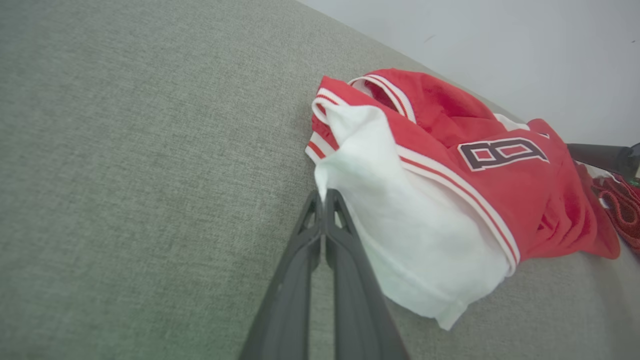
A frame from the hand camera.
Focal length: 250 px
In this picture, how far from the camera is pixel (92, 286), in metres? 0.091 metres.
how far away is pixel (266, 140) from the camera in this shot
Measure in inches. 5.9 inches.
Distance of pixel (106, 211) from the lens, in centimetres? 10.3 centimetres.
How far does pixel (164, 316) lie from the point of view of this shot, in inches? 3.8 inches.
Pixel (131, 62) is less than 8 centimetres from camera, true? No.
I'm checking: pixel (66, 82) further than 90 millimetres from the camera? Yes.
